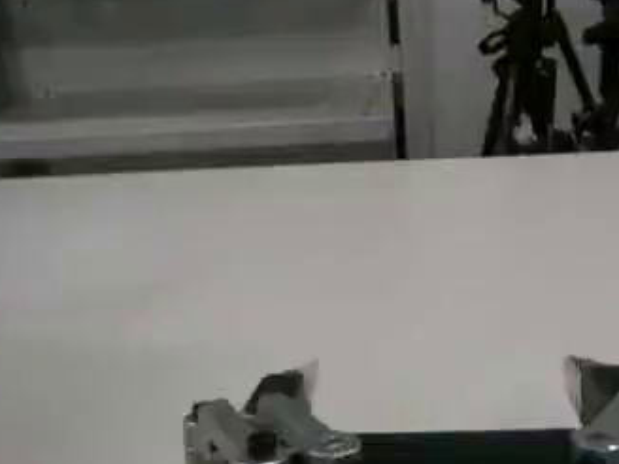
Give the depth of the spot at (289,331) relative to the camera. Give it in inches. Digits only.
14.6
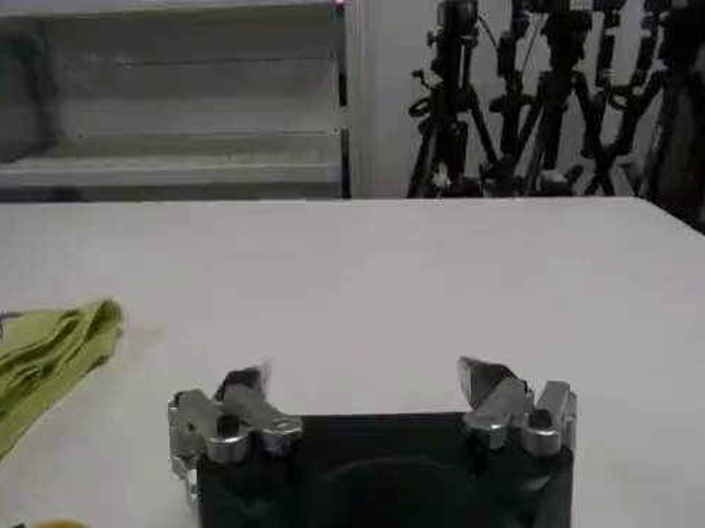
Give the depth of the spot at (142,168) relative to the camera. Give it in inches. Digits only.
44.5
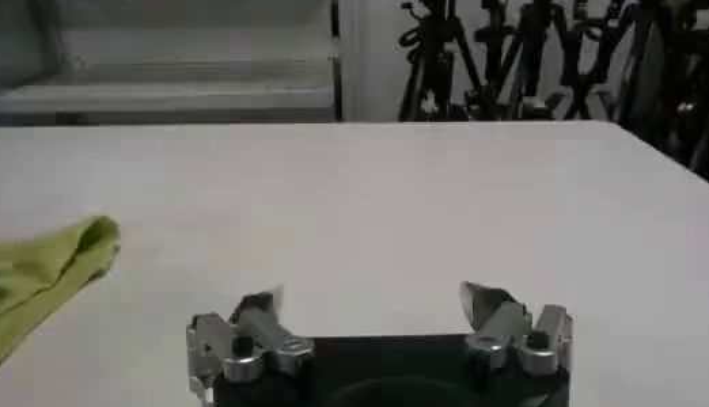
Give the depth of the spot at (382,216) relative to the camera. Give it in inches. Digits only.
16.0
